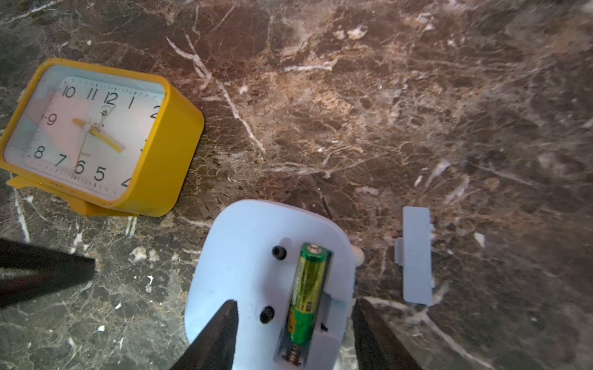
From the hand's current position, the pale blue alarm at [244, 256] is to the left.
The side offset from the fingertips to the yellow clock at [95, 134] works out to 16 cm left.
Relative to where the gripper currently aims, the coil spring at [294, 356] lies 0 cm left and 2 cm down.
From where the picture was taken, the coil spring at [294, 356] is about 10 cm away.
Ignoring sideways offset, the yellow clock at [95, 134] is ahead of the fingertips along the gripper's pointing direction by 10 cm.
Measured along the approach axis, the fingertips are short of the pale blue alarm at [244, 256] by 2 cm.
